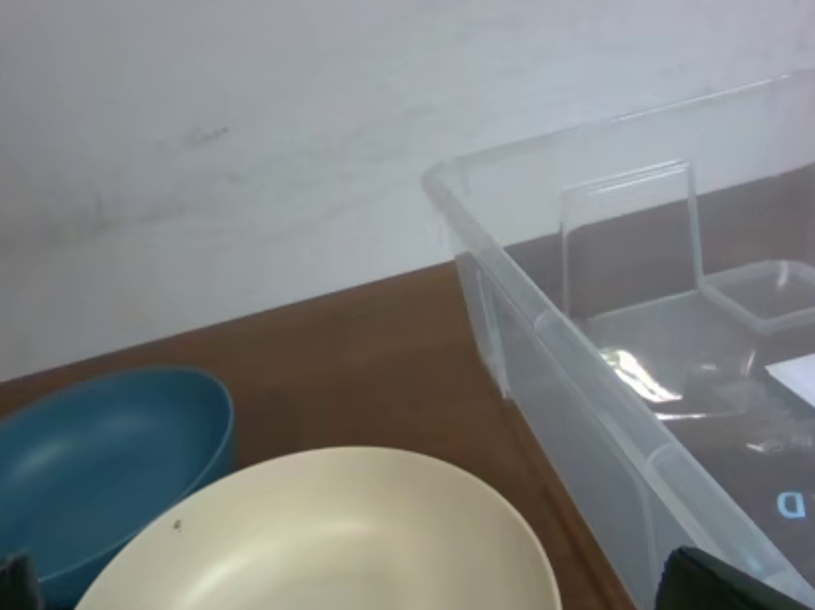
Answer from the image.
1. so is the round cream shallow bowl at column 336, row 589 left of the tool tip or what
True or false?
true
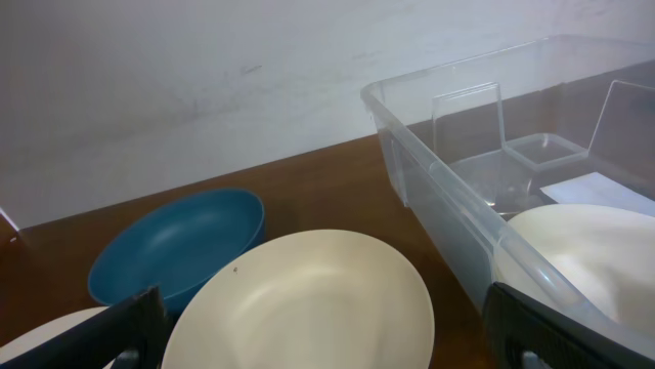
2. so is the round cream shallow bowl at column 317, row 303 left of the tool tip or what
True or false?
true
